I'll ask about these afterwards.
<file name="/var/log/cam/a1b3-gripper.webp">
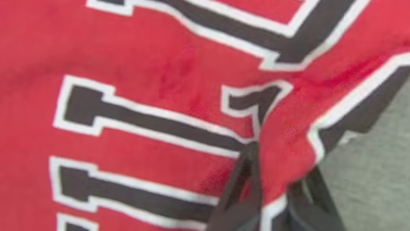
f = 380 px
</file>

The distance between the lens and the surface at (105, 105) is 11.5 cm.
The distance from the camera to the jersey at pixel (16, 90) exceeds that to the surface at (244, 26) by 2.1 cm.
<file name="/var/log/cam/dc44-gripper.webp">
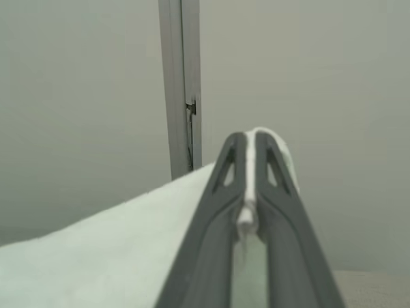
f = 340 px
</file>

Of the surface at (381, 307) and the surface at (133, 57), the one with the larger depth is the surface at (133, 57).
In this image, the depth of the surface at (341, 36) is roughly 50.9 cm.
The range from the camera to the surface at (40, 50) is 64.5 cm.
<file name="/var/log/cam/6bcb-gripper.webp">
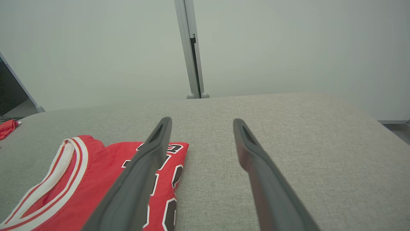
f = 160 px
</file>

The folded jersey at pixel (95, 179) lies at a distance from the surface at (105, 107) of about 34.4 cm.
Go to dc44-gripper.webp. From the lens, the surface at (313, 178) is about 64.8 cm away.
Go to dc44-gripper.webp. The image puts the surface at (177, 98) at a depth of 63.4 cm.
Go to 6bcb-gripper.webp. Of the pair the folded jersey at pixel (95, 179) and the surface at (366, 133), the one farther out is the surface at (366, 133).
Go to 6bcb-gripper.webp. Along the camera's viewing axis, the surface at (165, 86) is 75.6 cm out.
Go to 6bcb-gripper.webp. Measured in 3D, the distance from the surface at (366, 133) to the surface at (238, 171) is 25.0 cm.
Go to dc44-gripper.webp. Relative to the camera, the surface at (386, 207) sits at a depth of 64.1 cm.
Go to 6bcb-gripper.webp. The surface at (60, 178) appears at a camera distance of 22.9 cm.
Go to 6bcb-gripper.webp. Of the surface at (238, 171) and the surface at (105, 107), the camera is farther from the surface at (105, 107).
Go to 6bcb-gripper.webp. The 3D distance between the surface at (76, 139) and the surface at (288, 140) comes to 37.2 cm.
